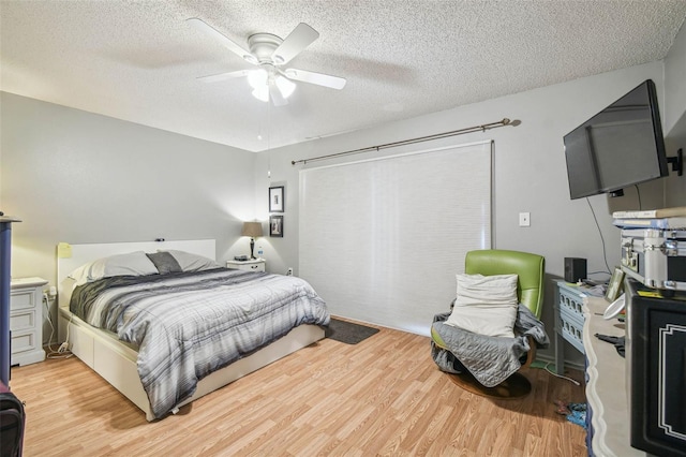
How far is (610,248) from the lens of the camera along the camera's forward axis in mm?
2455

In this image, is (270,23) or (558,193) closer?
(270,23)

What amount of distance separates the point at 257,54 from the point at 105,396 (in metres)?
2.65

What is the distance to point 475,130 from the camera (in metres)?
3.09

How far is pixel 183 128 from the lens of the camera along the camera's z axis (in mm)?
3889

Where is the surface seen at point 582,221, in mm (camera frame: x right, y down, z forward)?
(2030, -59, 2576)

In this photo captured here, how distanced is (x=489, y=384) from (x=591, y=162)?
5.51ft

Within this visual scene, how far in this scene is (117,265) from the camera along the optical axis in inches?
124

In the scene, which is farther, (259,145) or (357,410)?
(259,145)

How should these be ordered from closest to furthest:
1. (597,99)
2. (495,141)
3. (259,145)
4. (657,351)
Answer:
(657,351) → (597,99) → (495,141) → (259,145)

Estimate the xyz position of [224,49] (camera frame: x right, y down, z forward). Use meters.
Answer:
(-0.84, -1.27, 2.16)

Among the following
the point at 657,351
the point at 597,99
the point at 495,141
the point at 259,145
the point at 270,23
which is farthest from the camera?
the point at 259,145

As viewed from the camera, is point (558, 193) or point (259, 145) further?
point (259, 145)

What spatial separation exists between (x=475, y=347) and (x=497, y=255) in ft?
3.10

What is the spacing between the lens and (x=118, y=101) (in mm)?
3031

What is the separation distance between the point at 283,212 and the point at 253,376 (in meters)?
2.70

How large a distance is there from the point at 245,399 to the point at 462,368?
68.0 inches

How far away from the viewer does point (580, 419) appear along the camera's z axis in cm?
187

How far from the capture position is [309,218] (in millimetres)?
4426

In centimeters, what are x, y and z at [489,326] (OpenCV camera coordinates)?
(112, 75, 232)

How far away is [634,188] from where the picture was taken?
2350 millimetres

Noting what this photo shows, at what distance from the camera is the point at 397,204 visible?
3594 millimetres

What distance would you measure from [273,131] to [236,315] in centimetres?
256
